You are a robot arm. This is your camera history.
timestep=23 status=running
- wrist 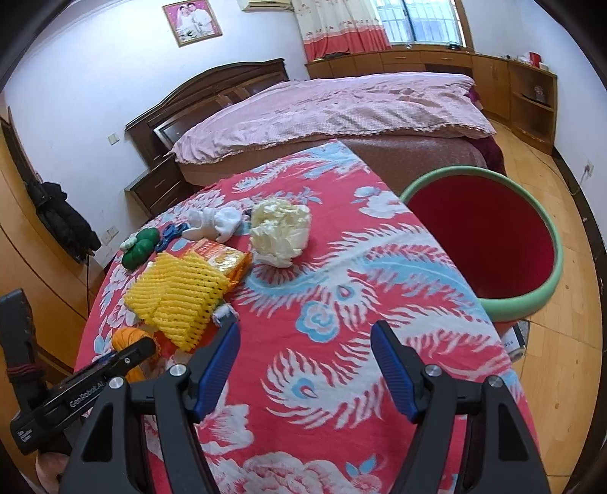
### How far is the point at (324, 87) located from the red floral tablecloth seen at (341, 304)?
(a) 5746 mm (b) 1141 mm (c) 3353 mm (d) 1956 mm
d

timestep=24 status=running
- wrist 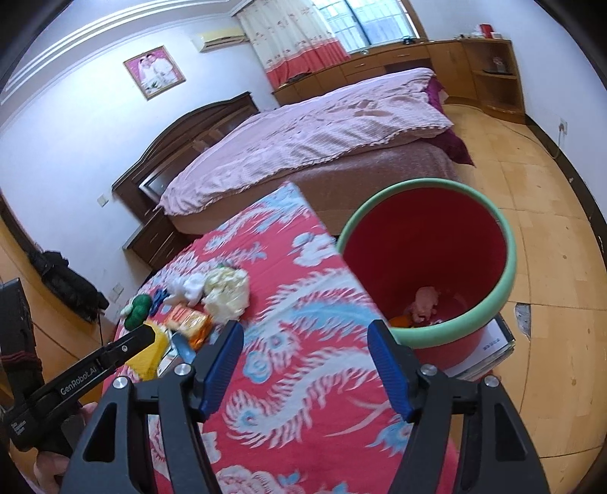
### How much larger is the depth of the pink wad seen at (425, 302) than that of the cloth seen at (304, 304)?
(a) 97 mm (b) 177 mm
b

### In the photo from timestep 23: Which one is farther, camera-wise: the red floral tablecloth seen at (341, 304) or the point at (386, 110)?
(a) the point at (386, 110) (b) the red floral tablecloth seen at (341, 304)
a

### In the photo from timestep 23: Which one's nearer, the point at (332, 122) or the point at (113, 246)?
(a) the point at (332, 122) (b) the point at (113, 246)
a

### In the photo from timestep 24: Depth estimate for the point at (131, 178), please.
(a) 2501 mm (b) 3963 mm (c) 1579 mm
c

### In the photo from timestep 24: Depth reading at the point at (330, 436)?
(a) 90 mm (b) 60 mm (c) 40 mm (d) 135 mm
d

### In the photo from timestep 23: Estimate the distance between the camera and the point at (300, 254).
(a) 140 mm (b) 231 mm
b

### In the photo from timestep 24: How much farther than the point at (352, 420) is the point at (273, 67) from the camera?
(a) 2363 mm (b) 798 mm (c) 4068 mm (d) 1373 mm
a

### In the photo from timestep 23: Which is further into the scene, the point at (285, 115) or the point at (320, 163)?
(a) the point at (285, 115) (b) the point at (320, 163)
a

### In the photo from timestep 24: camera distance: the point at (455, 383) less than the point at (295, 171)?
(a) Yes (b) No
a

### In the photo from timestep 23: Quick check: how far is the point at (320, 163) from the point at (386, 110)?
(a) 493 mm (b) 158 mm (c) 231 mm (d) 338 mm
a

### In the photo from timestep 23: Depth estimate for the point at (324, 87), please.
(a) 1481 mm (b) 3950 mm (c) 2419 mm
a

